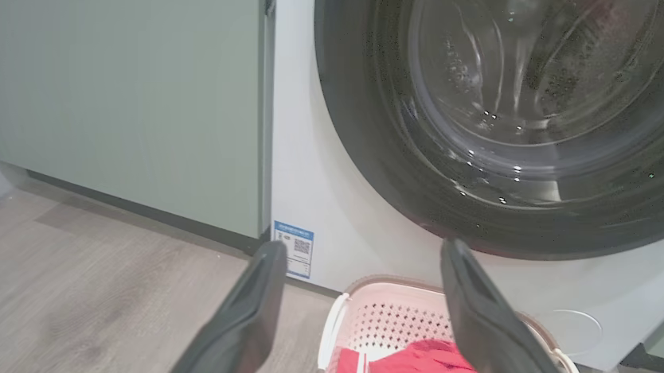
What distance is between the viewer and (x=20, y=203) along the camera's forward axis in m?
0.883

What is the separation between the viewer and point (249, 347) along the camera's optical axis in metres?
0.077

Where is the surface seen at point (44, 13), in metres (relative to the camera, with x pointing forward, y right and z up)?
(0.616, -0.410, 0.246)

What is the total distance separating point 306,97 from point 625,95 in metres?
0.376

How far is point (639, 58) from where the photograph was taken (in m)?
0.393

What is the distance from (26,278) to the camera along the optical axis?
71.4 cm

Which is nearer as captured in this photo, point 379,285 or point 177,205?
point 379,285

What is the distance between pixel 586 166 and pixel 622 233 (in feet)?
0.301

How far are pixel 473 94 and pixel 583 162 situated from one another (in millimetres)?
162

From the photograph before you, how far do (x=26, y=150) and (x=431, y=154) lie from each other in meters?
0.757

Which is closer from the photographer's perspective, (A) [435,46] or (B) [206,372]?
(B) [206,372]

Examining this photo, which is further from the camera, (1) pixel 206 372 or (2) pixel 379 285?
(2) pixel 379 285

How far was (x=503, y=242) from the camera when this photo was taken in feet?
1.564

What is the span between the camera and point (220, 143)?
2.044 ft

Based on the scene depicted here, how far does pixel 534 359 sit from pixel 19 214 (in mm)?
1048

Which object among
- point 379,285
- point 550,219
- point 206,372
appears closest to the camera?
point 206,372

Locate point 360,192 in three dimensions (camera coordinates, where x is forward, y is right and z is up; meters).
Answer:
(0.567, 0.042, -0.009)

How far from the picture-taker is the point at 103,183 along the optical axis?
76.3cm

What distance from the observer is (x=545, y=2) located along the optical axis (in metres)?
0.409

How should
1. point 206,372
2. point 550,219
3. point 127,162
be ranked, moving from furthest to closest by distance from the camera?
point 127,162, point 550,219, point 206,372

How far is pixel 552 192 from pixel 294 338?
1.502 feet

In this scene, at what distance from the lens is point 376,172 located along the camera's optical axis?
0.502m

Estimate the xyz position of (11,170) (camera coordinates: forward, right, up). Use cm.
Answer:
(89.4, -68.2, 3.2)
